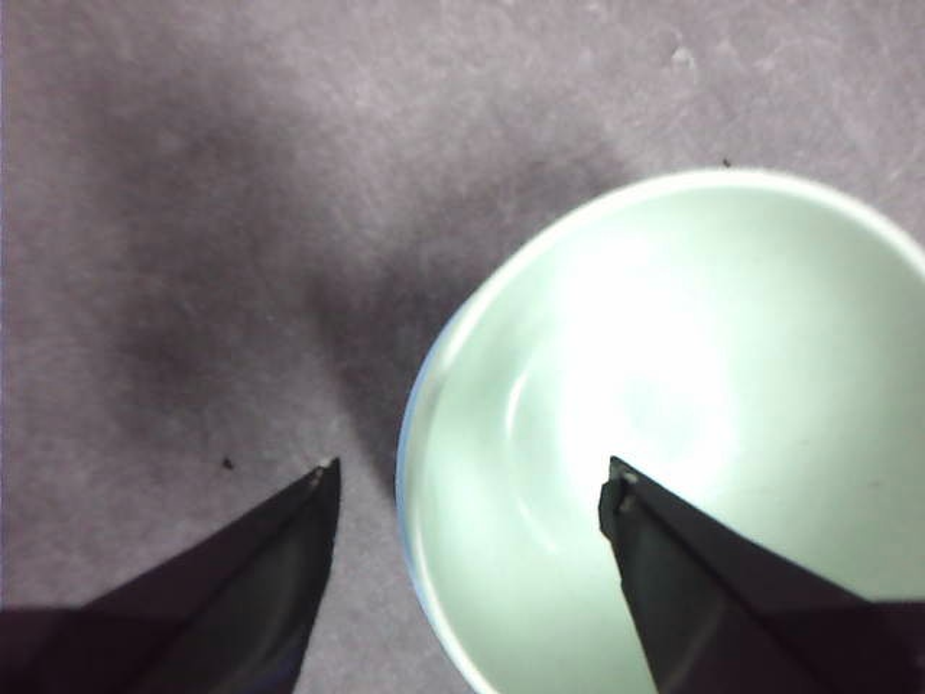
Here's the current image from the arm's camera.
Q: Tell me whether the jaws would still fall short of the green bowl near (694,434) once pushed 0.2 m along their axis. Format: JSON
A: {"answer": false}
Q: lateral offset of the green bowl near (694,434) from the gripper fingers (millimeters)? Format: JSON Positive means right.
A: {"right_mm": 77}
